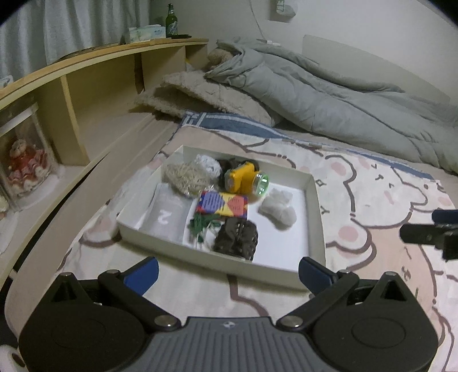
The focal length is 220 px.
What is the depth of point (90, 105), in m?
0.640
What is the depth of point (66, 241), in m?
0.321
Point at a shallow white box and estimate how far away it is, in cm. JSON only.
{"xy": [316, 212], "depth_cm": 37.5}
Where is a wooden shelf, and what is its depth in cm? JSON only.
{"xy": [94, 86], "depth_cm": 62.3}
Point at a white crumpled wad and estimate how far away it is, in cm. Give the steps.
Location: (279, 207)
Edges: (265, 197), (295, 212)
Size in pixels = √((295 − 265)² + (212 − 197)²) = 34 px
True size ≈ 6.3 cm
Depth = focal length × true size ÷ size in pixels = 220 × 6.3 ÷ 34 = 40.8 cm
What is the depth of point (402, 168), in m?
0.559
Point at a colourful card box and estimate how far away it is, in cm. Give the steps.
Location: (223, 204)
Edges: (199, 201), (247, 207)
Size in pixels = √((247 − 199)² + (207 − 201)²) = 48 px
True size ≈ 8.8 cm
Depth = focal length × true size ÷ size in pixels = 220 × 8.8 ÷ 48 = 40.3 cm
